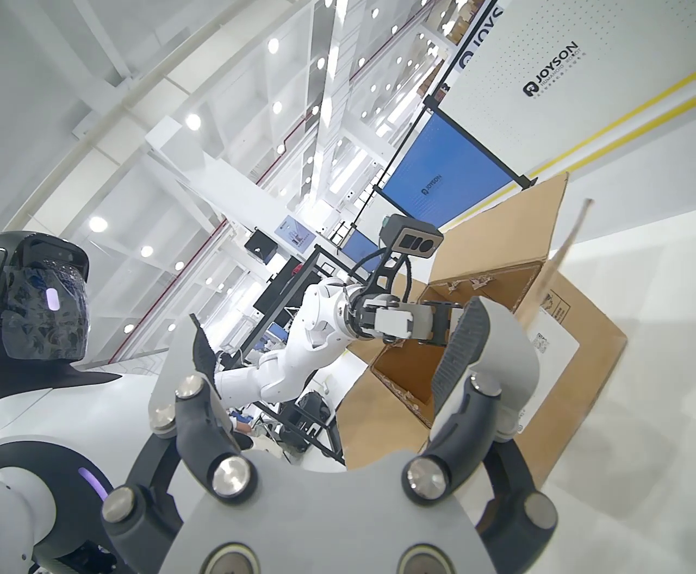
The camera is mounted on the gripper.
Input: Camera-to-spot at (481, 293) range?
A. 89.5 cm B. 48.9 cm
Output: B. 48.9 cm
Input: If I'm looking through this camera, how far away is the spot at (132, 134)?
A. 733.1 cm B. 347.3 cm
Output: B. 347.3 cm
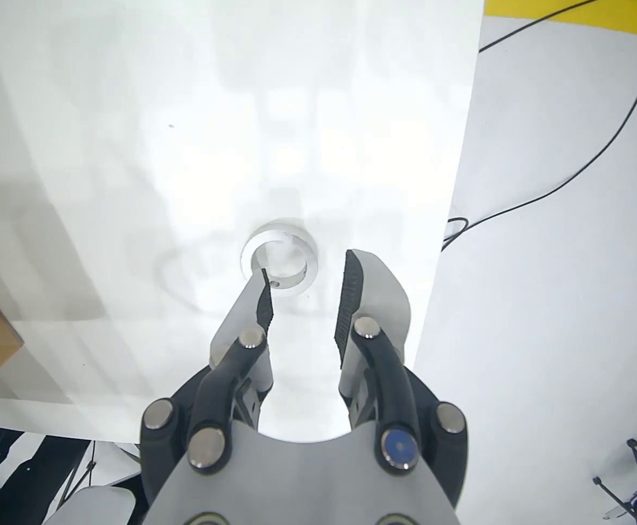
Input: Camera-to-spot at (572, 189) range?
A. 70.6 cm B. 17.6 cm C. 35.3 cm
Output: A. 70.6 cm
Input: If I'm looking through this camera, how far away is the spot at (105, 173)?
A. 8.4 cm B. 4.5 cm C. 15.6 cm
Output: C. 15.6 cm
